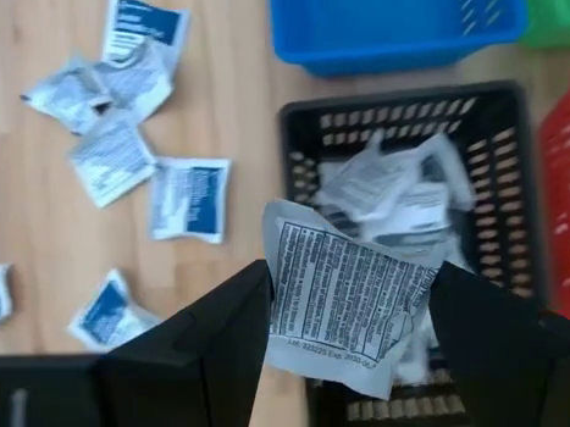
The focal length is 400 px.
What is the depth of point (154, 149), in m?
0.24
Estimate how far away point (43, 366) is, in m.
0.04
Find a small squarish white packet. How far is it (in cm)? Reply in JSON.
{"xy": [111, 157], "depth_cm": 23.6}
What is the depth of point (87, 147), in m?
0.24
